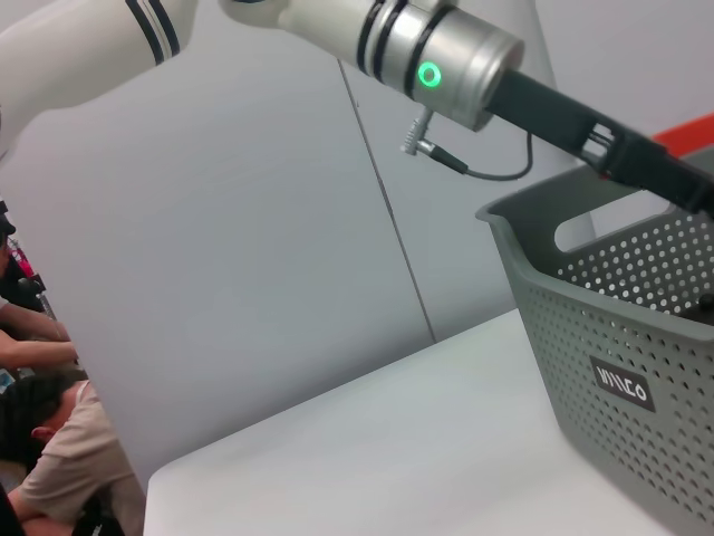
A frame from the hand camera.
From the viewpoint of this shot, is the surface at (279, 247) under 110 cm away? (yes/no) yes
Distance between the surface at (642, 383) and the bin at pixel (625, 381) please Roughly 1.8 cm in a straight line.
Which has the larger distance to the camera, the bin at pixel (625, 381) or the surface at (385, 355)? The surface at (385, 355) is further.
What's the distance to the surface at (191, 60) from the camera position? It's roughly 76.0 cm from the lens.
